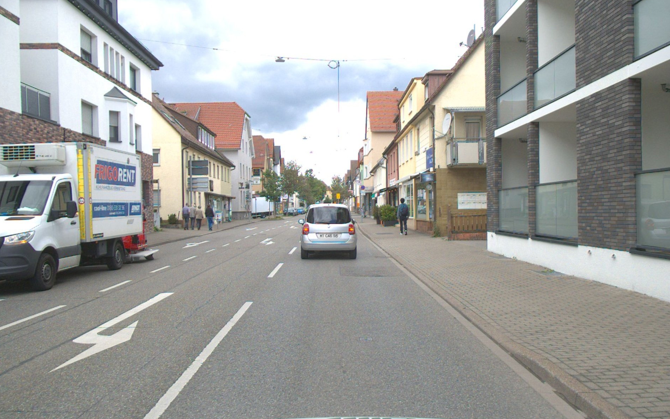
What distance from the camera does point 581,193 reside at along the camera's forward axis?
11081mm

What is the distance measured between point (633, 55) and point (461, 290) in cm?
475

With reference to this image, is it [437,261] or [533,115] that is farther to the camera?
[437,261]

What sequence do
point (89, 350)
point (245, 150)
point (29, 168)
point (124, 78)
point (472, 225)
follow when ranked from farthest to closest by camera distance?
point (245, 150) → point (124, 78) → point (472, 225) → point (29, 168) → point (89, 350)

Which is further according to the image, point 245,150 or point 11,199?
point 245,150

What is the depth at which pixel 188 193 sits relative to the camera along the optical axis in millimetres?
41875

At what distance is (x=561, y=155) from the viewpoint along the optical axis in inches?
545

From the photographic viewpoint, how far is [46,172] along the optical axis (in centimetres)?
1279

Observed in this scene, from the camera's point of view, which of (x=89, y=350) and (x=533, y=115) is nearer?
(x=89, y=350)

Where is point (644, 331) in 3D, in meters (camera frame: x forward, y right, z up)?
(6.62, 3.60, -1.35)

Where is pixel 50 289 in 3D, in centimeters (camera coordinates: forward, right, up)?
(1109, -549, -146)

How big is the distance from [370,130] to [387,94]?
7.30 meters

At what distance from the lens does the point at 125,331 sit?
24.2 feet

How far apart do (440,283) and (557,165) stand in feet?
15.4

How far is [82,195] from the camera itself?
1280 cm

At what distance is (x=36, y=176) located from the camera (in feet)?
41.9

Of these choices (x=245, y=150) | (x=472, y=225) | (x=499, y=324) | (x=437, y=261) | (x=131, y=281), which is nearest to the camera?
(x=499, y=324)

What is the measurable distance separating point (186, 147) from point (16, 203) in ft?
97.3

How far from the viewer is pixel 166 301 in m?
9.77

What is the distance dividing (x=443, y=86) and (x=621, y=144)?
16675 mm

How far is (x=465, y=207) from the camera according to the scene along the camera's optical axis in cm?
2587

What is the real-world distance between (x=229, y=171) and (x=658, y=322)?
188 feet

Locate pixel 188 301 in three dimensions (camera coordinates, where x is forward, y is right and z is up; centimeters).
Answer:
(970, -248, -148)
